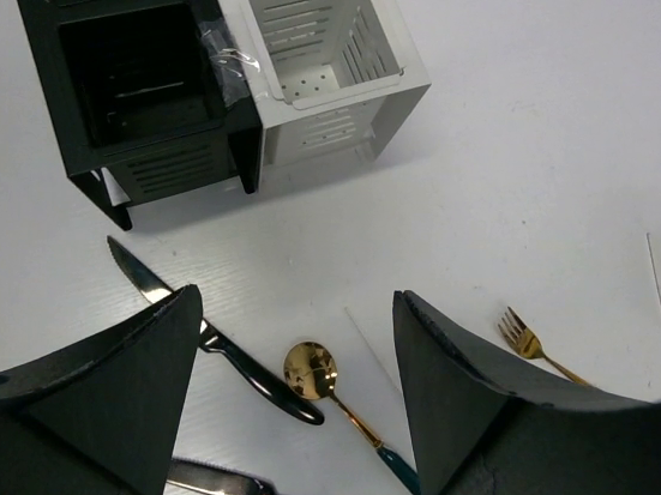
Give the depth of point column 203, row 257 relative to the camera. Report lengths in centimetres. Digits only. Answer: 37.0
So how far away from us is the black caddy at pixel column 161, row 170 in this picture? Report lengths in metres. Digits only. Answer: 0.297
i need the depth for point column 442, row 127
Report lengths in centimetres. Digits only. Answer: 43.0
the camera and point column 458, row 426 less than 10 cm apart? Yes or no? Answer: Yes.
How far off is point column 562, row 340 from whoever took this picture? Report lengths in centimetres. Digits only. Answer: 41.4
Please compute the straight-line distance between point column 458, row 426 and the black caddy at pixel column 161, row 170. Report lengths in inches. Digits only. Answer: 10.3
